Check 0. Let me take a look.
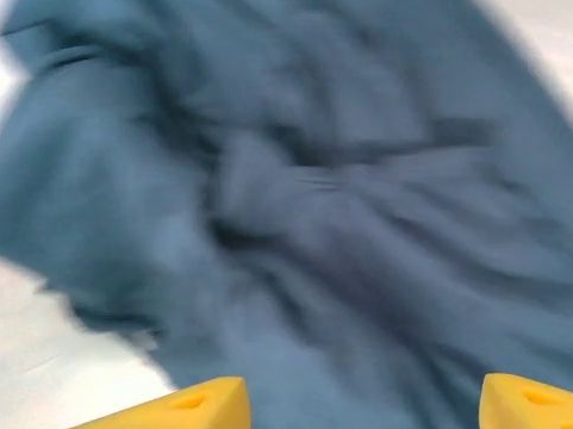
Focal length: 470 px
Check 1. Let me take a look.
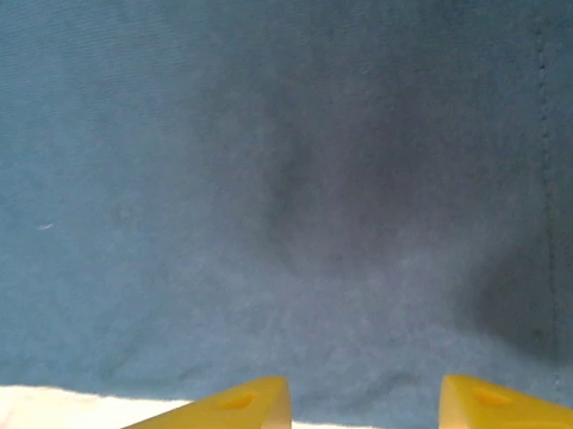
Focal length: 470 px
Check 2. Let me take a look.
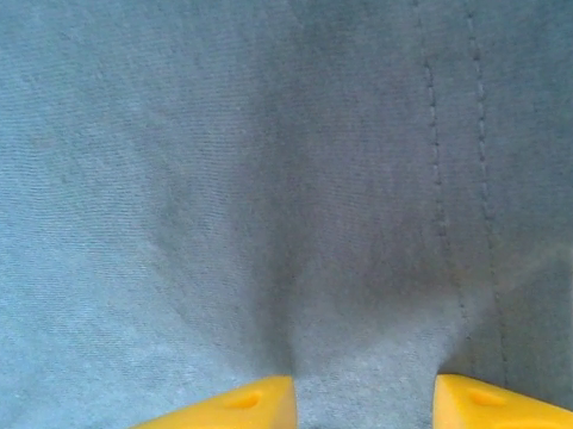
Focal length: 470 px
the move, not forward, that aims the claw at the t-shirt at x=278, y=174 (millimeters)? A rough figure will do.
left by 14 mm / up by 45 mm

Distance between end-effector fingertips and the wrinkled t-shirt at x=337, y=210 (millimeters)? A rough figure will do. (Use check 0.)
153 mm

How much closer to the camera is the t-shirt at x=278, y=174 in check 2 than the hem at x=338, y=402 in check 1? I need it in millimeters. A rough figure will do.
55 mm

